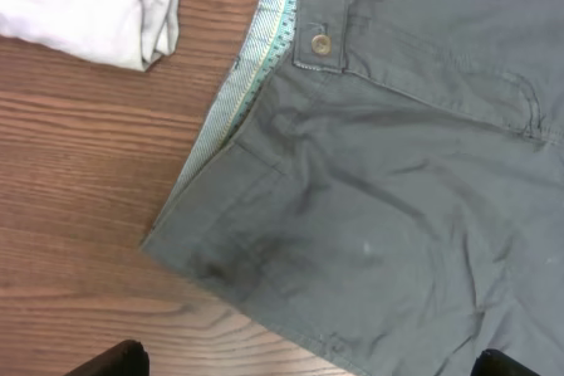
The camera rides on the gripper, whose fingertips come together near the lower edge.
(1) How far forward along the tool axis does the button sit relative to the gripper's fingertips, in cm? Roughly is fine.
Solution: 28
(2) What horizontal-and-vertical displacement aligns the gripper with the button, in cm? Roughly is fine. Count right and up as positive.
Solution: (1, 6)
